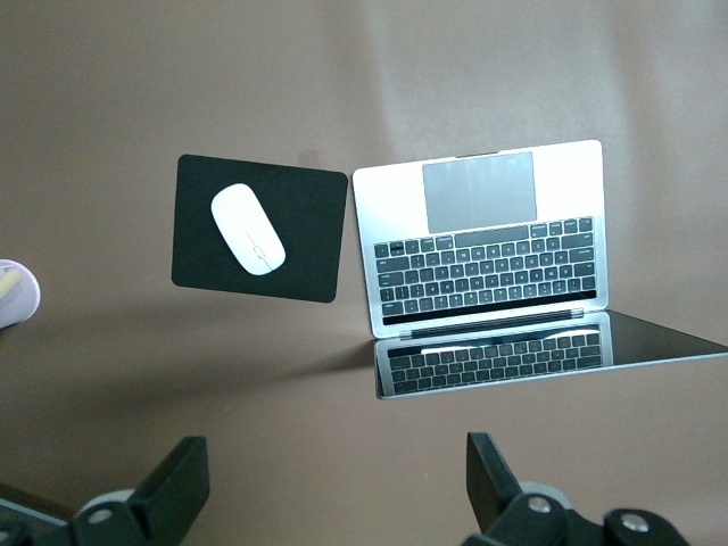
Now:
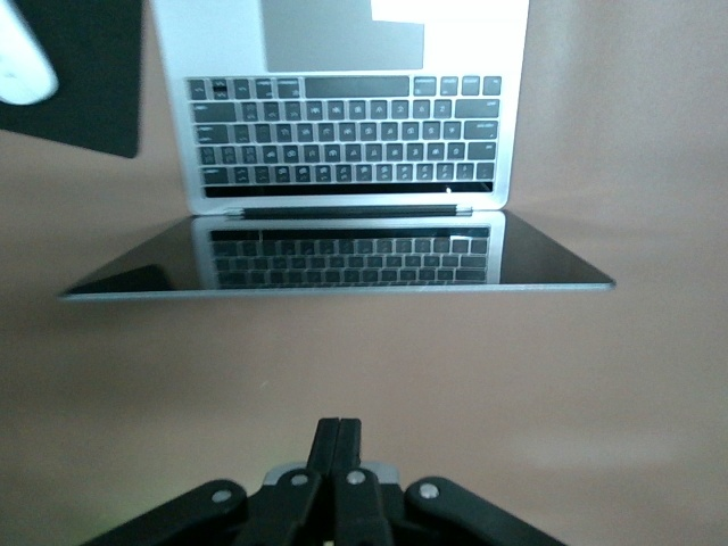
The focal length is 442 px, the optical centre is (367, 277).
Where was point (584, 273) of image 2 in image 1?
[710, 347]
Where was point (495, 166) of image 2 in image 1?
[595, 278]
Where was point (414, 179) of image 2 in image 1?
[537, 294]
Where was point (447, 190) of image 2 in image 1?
[562, 300]
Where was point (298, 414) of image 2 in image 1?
[456, 500]
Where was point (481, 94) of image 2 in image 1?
[579, 231]
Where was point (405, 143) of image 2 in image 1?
[528, 270]
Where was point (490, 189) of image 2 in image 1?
[594, 295]
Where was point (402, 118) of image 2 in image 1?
[525, 254]
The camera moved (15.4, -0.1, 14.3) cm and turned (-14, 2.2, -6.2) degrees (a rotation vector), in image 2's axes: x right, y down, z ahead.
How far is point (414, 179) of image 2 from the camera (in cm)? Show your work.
Match in image 1: (537, 294)
Lens distortion: small
With the camera's turn undone = (537, 294) rotated by (14, -2.2, 6.2) degrees = (523, 203)
Disparity in x = 523 - 414 = 109 px
Pixels from centre = 523 - 367 = 156 px
Depth = (focal length × move right - pixels from centre × move ahead) / disparity = (442 × 15.4 - 156 × 14.3) / 109 = (6806.8 - 2230.8) / 109 = 4576 / 109 = 42.0 cm
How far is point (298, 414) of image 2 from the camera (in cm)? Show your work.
Match in image 1: (456, 500)
Lens distortion: small
With the camera's turn undone = (456, 500) rotated by (14, -2.2, 6.2) degrees = (415, 383)
Disparity in x = 415 - 298 = 117 px
Pixels from centre = 415 - 367 = 48 px
Depth = (focal length × move right - pixels from centre × move ahead) / disparity = (442 × 15.4 - 48 × 14.3) / 117 = (6806.8 - 686.4) / 117 = 6120.4 / 117 = 52.3 cm
